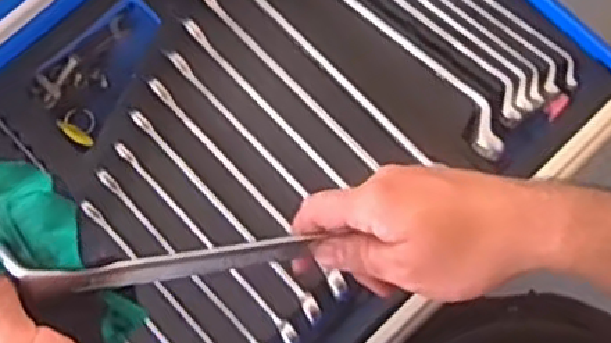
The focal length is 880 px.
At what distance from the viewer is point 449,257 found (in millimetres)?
471

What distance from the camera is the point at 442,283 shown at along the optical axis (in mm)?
477

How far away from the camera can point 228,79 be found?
0.744m

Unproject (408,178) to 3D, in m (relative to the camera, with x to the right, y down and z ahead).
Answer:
(0.056, 0.003, 0.489)

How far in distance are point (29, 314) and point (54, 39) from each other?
1.204ft

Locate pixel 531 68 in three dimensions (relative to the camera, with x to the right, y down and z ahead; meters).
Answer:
(0.193, -0.089, 0.765)

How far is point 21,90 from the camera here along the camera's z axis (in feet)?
2.469

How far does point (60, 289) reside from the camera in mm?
466

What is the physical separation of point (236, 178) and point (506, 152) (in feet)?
0.746

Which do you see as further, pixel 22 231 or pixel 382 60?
pixel 382 60

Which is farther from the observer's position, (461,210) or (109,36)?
(109,36)

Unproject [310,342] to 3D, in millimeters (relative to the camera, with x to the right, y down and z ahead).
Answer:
(3, 134, 702)

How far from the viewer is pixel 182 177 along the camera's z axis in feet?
2.387

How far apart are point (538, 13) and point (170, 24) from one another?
12.55 inches

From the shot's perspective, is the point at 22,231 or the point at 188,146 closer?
the point at 22,231

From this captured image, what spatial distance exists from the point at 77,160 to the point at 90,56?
0.102m

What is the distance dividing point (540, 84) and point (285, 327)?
0.300 meters

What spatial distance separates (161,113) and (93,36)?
10.8 centimetres

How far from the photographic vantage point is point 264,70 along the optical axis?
75.0 centimetres

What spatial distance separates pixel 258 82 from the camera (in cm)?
74.8

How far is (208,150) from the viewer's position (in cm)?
73.4
